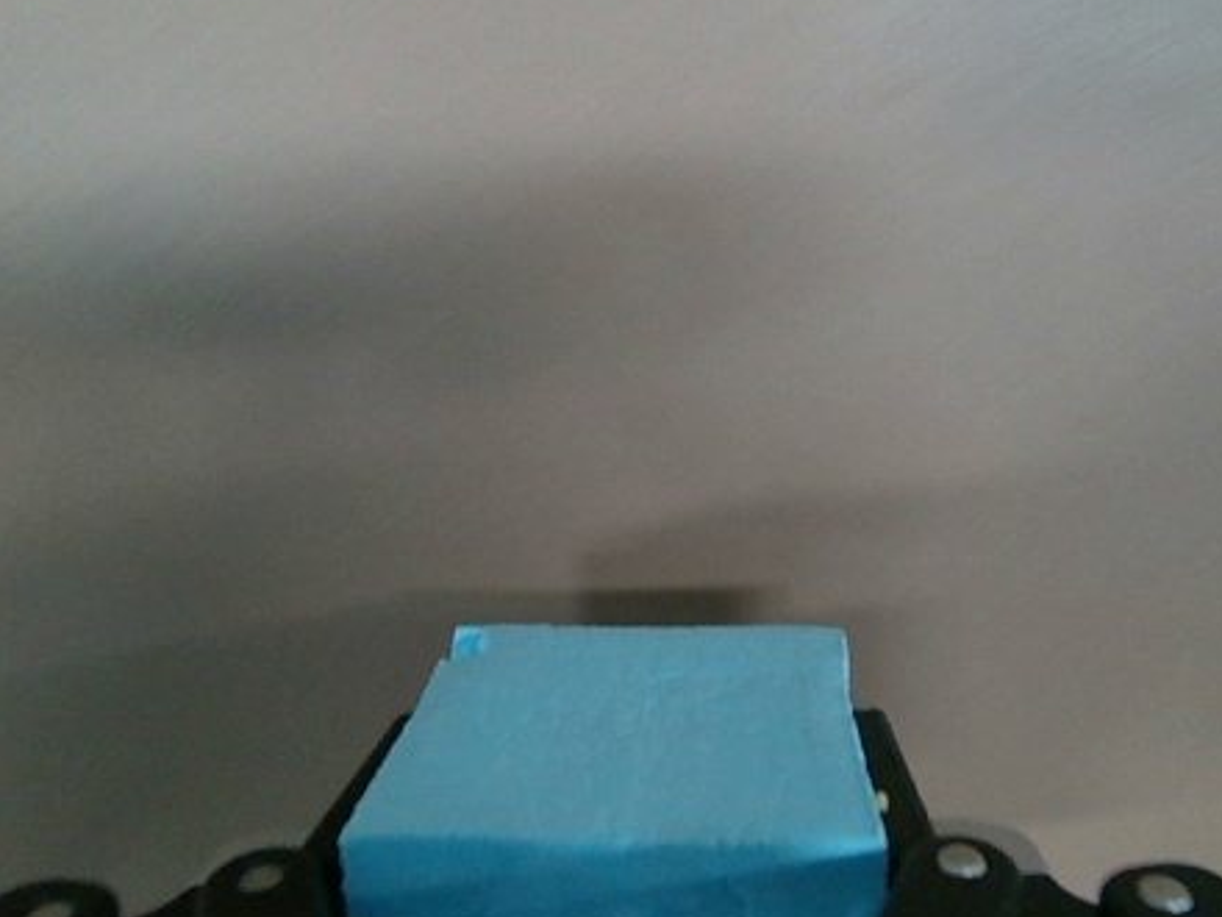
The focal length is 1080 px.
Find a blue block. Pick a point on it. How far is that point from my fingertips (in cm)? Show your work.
Where the fingertips would meet: at (641, 751), depth ≈ 16.4 cm
Blue block: at (615, 826), depth ≈ 11.4 cm
Ahead = object depth - fingertip depth = 11.4 - 16.4 = -5.0 cm
Right of the fingertips ≈ 0.0 cm
Down from the fingertips ≈ -1.0 cm
Total distance = sqrt(ahead^2 + right^2 + down^2) = sqrt((-5.0)^2 + 0.0^2 + (-1.0)^2) = 5.1 cm
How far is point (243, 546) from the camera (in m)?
0.197
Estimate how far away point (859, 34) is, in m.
0.174
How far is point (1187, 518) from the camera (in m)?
0.192
